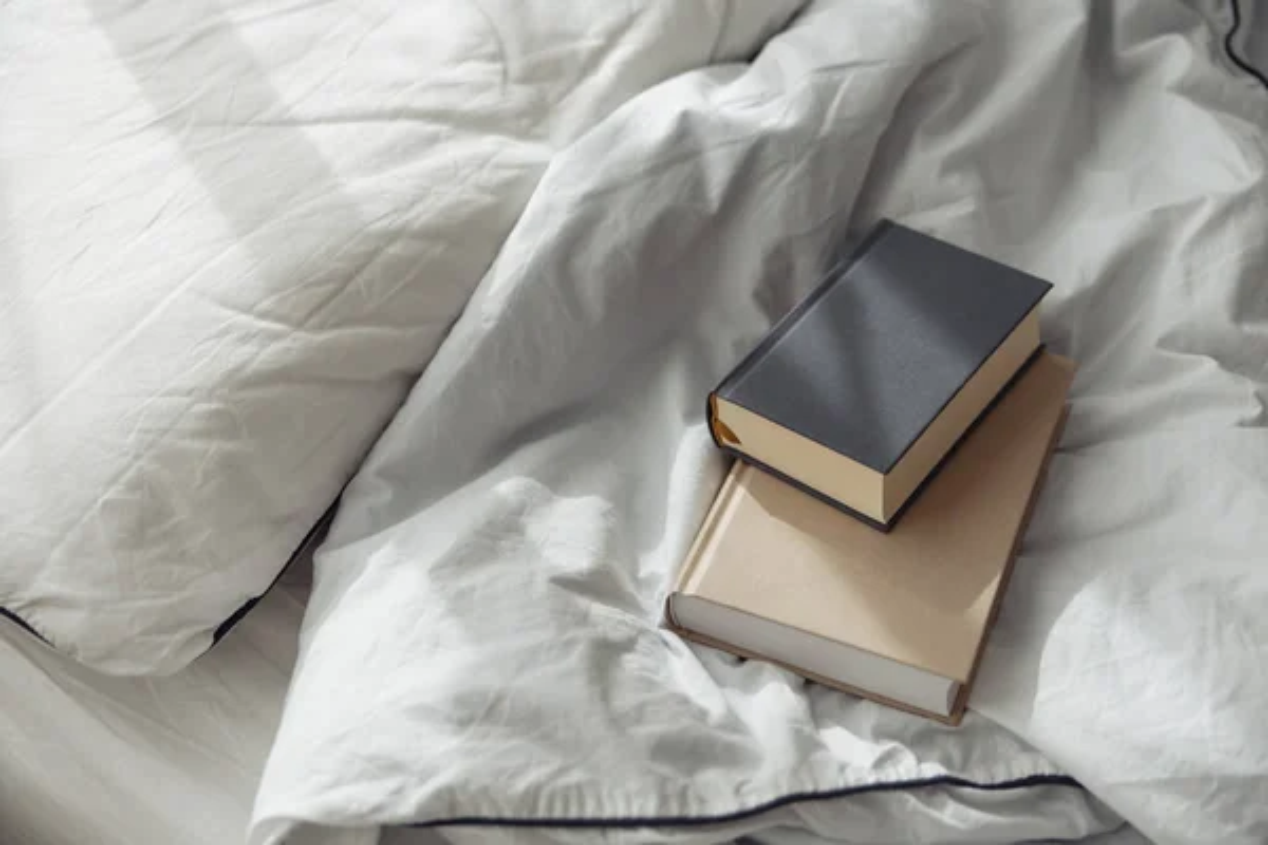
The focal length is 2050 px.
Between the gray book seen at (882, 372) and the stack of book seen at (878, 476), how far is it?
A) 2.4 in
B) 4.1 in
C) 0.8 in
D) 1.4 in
A) 2.4 in
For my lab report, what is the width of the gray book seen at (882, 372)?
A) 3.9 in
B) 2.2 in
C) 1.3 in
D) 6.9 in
A) 3.9 in
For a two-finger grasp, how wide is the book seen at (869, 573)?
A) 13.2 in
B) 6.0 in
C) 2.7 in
B) 6.0 in
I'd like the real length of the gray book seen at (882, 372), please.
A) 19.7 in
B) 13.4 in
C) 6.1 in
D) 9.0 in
C) 6.1 in
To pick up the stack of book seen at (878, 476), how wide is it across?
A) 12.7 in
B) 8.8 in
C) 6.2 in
C) 6.2 in
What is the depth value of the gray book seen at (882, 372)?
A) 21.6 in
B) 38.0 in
B) 38.0 in
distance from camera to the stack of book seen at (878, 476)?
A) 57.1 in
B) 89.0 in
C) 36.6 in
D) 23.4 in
C) 36.6 in
